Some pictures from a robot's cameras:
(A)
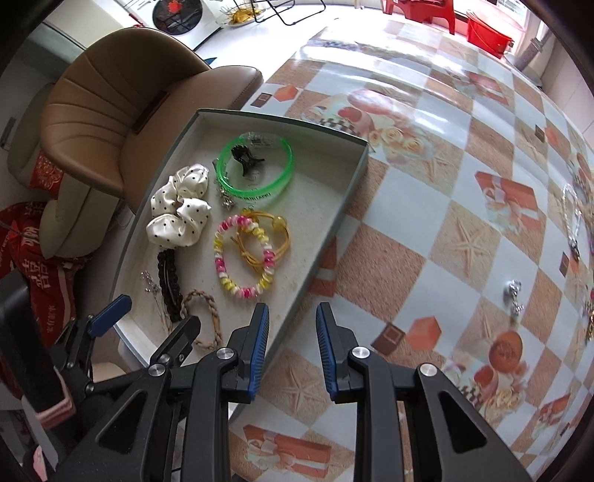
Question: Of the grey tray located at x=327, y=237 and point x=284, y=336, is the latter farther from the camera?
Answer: yes

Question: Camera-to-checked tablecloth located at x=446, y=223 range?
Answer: 16.9 centimeters

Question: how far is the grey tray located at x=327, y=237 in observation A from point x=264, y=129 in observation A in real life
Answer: 13.8 centimeters

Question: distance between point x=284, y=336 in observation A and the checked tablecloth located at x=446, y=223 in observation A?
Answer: 17.8 centimeters

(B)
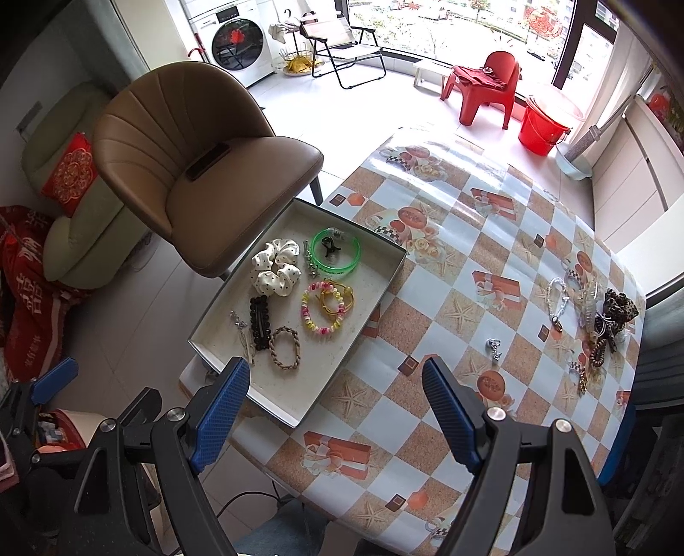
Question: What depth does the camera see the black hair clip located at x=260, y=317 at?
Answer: 37.8 centimeters

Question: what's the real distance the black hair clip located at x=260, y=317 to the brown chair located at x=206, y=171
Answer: 61.0 centimeters

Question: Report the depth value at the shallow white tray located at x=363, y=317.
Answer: 37.7 centimeters

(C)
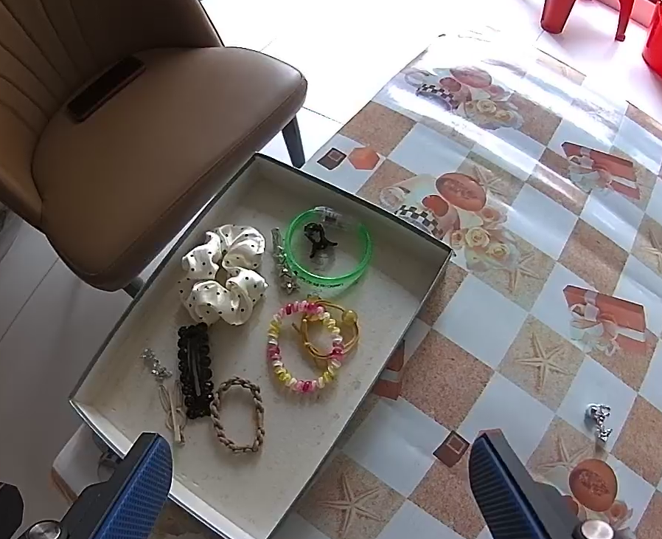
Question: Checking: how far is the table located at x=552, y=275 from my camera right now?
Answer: 39.4 centimeters

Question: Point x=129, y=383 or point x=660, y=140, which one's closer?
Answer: point x=129, y=383

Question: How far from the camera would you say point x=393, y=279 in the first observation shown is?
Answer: 17.6 centimeters

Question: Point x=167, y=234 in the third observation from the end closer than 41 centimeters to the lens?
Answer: yes

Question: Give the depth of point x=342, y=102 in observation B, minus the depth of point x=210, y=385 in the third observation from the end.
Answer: 139.3 centimeters

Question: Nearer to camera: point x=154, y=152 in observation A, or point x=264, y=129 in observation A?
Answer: point x=264, y=129 in observation A

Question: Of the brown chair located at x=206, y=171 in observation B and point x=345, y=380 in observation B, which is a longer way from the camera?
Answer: the brown chair located at x=206, y=171 in observation B

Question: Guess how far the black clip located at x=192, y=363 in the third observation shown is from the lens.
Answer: 36.7 centimeters

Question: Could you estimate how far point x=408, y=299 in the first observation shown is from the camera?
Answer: 17.0 centimeters

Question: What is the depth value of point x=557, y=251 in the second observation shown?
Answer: 37.3 centimeters

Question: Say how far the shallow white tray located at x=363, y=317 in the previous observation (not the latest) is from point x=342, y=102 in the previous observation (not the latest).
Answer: 171.2 centimeters

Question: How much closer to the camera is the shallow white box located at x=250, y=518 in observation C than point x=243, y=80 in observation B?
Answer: 127.1 centimeters

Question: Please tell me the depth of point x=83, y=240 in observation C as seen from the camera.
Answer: 60.0 centimeters

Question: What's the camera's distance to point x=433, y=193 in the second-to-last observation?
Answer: 44.2 centimeters

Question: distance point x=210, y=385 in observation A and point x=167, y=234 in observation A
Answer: 17.0 centimeters

